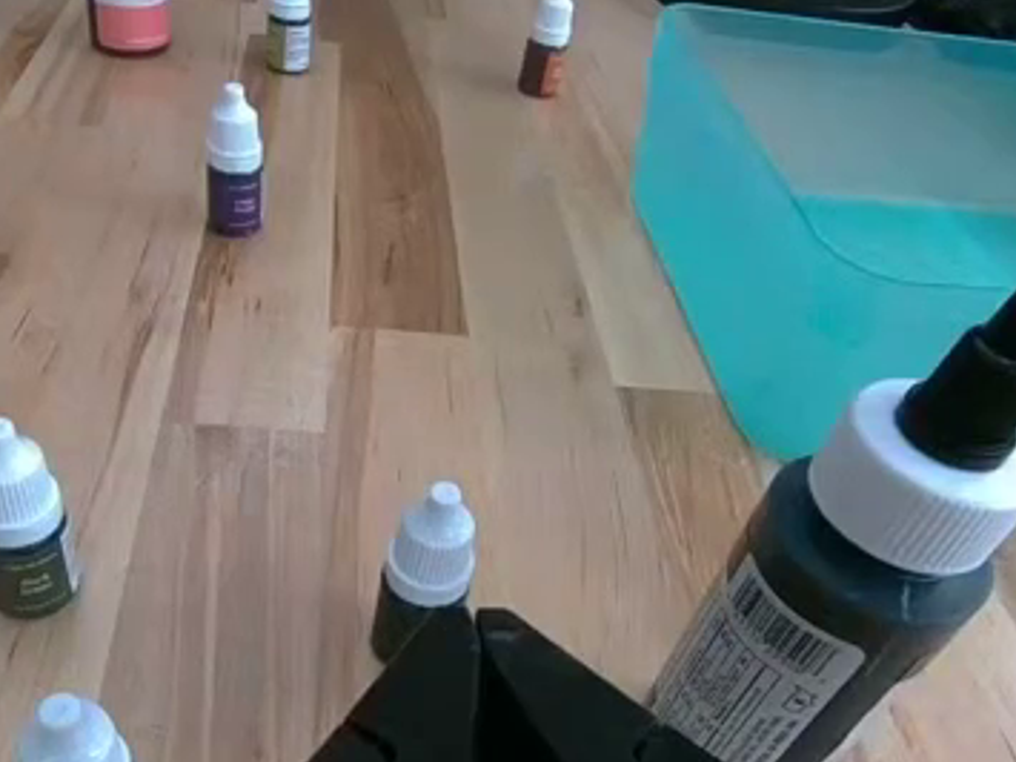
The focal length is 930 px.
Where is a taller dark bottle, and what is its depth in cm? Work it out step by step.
Pixel: (857, 580)
Endpoints: (817, 456), (978, 606)
Span in pixels = √((978 - 817)² + (606 - 456)²) = 220 px
True span ≈ 3.1 cm
Distance = focal length × true span / span in pixels = 930 × 3.1 / 220 = 13.1 cm
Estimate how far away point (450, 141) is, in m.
0.388
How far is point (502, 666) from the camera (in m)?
0.086
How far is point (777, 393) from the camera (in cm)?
25.4
